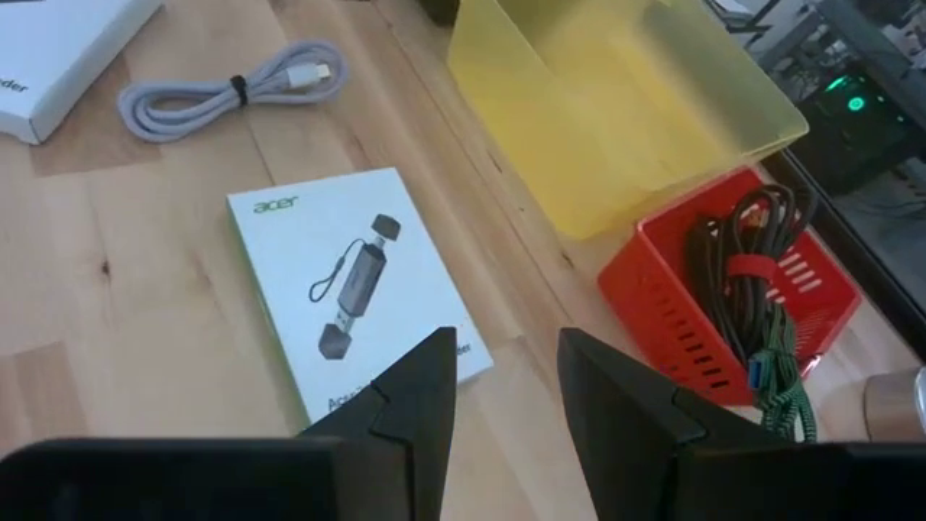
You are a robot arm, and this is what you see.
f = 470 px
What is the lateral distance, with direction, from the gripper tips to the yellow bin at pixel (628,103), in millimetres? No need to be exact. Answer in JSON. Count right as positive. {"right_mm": 134}
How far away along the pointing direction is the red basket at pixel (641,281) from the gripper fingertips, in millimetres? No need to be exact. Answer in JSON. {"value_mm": 138}
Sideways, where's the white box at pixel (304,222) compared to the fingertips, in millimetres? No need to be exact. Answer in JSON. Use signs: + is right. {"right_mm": -84}
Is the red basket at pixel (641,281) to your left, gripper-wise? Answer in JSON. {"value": false}
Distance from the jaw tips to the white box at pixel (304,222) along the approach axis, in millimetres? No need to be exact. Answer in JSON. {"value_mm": 110}
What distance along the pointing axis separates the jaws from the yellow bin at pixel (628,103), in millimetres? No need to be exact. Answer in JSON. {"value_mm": 341}
